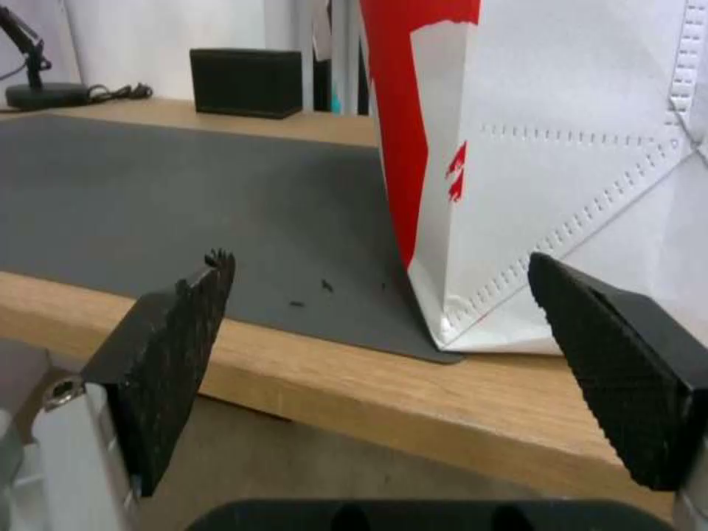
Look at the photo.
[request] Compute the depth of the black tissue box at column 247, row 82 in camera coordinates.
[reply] approx. 72.1 centimeters
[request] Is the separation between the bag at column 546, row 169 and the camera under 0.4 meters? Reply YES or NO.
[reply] YES
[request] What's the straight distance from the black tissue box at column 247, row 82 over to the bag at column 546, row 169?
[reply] approx. 66.5 centimeters
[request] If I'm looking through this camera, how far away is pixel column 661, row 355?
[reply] approx. 7.8 centimeters
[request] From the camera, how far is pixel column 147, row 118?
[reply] approx. 70.5 centimeters
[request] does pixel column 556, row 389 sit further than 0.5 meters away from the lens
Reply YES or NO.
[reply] NO
